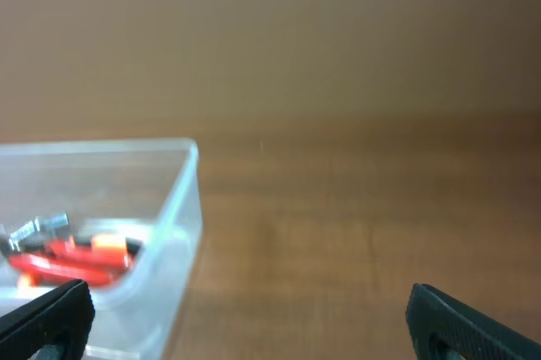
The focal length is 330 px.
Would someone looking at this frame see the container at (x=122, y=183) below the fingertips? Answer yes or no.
no
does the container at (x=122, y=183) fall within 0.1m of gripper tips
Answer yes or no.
no
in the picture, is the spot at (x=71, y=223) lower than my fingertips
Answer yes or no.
no
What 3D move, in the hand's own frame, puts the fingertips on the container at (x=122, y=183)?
left: 0.141m, down: 0.081m and forward: 0.249m
